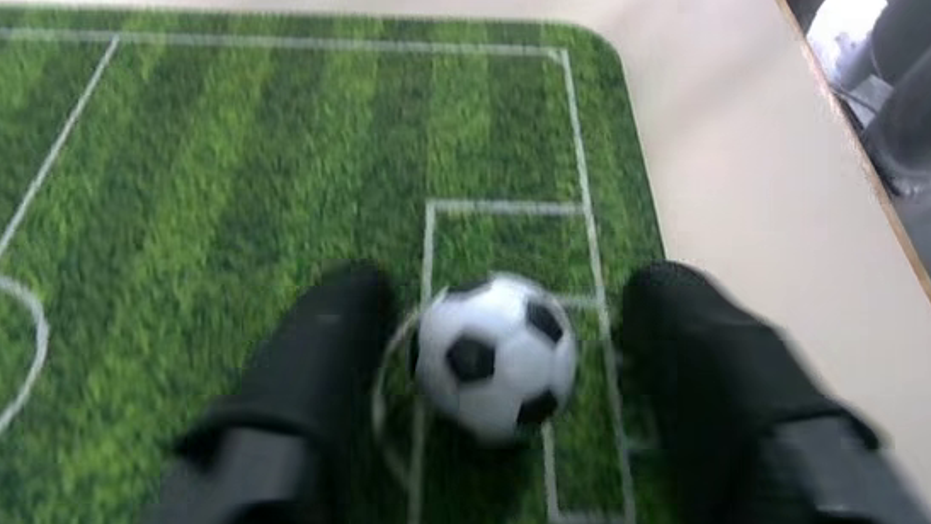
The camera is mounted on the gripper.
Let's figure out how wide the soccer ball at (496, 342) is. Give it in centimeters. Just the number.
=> 2.4
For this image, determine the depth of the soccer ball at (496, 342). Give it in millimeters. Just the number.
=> 89
